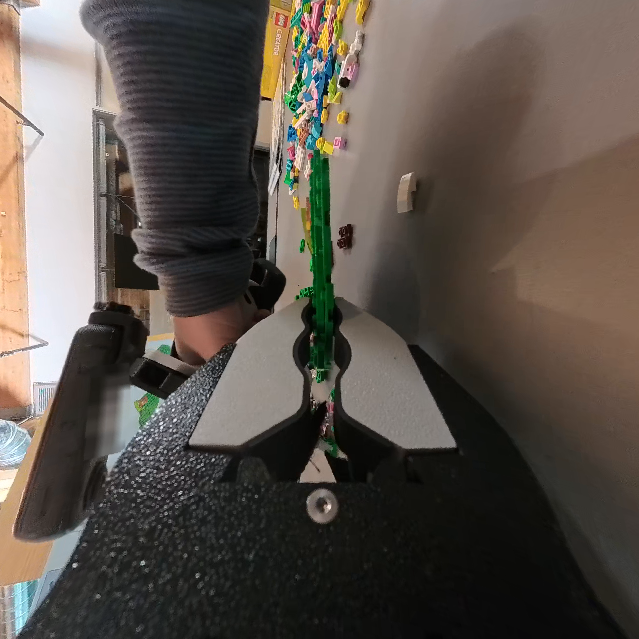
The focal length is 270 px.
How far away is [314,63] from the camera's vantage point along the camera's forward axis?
0.26 m

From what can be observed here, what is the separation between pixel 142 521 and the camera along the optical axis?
0.05 meters

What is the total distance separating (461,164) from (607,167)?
0.05 m

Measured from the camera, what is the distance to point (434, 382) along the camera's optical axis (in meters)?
0.08

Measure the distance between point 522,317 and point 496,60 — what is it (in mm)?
87

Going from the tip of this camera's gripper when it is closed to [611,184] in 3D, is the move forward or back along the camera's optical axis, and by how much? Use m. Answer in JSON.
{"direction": "back", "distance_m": 0.082}

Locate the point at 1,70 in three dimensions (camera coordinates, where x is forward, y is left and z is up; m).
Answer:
(2.845, 3.371, 2.643)

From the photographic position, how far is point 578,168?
6.8cm

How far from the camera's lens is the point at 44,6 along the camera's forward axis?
297.4cm

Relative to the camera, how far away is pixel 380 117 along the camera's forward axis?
6.41 inches

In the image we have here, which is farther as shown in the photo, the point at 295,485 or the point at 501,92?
the point at 501,92

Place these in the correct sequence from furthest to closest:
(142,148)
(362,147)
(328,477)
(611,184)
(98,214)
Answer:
(98,214)
(328,477)
(362,147)
(142,148)
(611,184)

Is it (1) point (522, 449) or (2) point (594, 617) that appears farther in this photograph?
(1) point (522, 449)

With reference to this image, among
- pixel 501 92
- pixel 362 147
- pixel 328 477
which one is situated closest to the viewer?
pixel 501 92

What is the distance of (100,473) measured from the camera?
15.9 centimetres

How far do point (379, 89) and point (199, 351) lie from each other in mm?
211

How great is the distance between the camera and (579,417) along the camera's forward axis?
0.07 meters

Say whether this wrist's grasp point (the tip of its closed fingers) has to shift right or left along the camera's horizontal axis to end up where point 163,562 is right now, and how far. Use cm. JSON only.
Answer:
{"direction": "left", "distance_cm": 2.5}

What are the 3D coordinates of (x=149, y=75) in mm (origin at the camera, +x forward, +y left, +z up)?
(121, 76, 110)

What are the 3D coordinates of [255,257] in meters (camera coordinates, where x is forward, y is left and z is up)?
(1.751, 0.418, 0.403)

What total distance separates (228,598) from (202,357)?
0.593 feet

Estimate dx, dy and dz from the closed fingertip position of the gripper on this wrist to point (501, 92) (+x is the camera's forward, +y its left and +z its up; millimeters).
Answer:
(-56, -60, 65)

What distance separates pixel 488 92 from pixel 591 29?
1.16 inches

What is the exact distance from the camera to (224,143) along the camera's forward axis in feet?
0.47

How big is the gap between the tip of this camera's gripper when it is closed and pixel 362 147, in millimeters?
121

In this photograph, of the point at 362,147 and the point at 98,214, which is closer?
the point at 362,147

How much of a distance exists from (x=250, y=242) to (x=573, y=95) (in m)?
1.86
